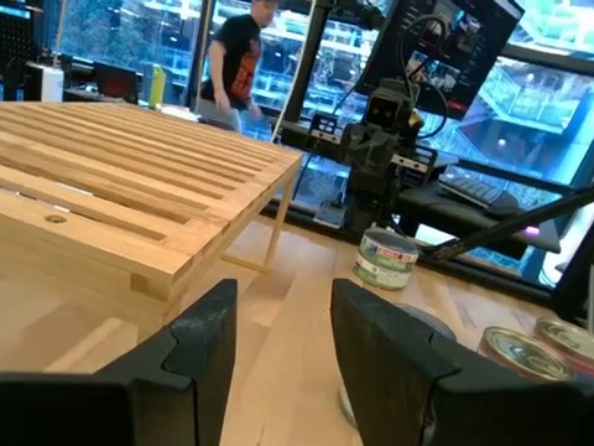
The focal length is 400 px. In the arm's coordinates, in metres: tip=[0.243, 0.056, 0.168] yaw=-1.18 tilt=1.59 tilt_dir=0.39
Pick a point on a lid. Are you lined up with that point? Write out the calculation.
Lid: at (520, 353)
Where the gripper would land if lowered vertically: below the image
Gap right in the image ~ 0.318 m
Gap up in the image ~ 0.252 m
Image right, in the arm's axes = (cos(yaw), sin(yaw)) = (cos(-1.18), sin(-1.18)) = (0.381, -0.925)
Image up, in the arm's axes = (-sin(yaw), cos(yaw)) = (0.925, 0.381)
Move = gap right * image right + gap up * image up = 0.318 * (0.381, -0.925) + 0.252 * (0.925, 0.381) = (0.354, -0.198) m
Target = tip + move = (0.243, 0.056) + (0.354, -0.198) = (0.597, -0.142) m
Distance to move = sqrt(0.354**2 + (-0.198)**2) = 0.406 m
Lined up (within 0.02 m)? 0.406 >= 0.02, so no
